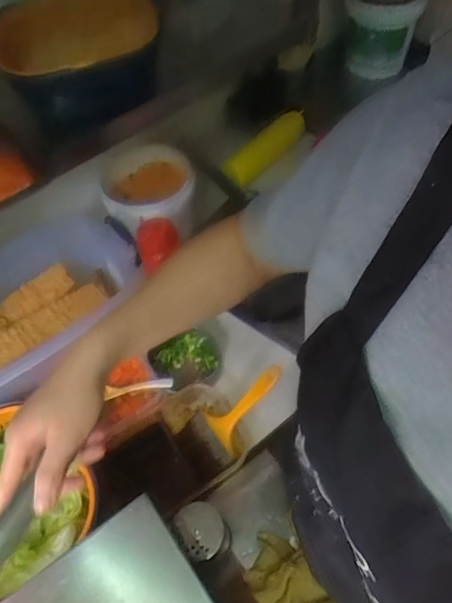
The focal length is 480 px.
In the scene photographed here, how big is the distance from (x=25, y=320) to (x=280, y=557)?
0.505 meters

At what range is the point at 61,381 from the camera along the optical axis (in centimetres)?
38.0

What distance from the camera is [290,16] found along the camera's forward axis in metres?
0.801

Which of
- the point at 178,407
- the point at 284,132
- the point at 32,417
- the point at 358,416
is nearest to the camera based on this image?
the point at 358,416

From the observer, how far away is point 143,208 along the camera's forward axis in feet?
2.638

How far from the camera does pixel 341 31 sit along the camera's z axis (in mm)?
1205

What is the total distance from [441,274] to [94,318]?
0.534 meters

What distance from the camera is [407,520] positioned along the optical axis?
0.265 metres

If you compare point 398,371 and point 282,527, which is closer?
point 398,371

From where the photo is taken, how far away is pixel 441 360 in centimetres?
25.1

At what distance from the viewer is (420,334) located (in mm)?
258

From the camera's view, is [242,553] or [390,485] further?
[242,553]

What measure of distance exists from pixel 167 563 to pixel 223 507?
188 millimetres

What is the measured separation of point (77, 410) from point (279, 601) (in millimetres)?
393

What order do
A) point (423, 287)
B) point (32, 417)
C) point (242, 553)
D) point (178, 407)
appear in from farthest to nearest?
1. point (178, 407)
2. point (242, 553)
3. point (32, 417)
4. point (423, 287)

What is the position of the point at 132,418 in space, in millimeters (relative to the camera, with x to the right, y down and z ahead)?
(-143, 178, 729)

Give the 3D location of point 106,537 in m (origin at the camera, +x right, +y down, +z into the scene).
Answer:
(-0.124, 0.246, 0.496)

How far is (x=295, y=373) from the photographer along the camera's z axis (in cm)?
81.5

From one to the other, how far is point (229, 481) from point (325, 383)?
1.369ft

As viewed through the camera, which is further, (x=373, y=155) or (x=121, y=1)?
(x=121, y=1)

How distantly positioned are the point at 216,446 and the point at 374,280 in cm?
48.7

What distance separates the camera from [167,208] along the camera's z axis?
2.755 ft

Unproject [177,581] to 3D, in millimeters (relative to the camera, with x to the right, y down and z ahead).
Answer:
(-49, 279, 476)
